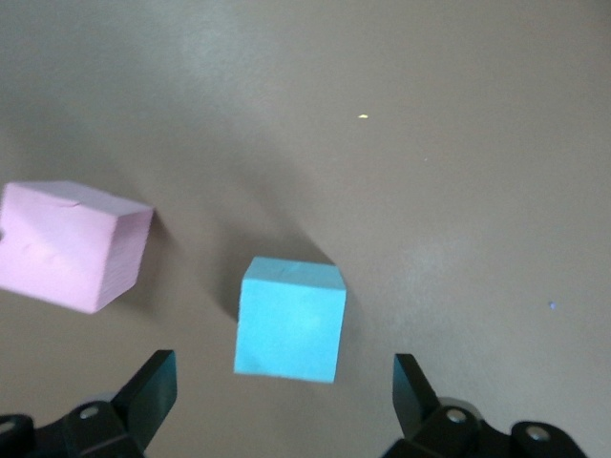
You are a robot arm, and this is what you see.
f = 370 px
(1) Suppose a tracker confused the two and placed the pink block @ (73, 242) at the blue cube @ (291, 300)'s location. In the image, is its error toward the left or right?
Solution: right
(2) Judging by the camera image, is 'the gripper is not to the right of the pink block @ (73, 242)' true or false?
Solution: false
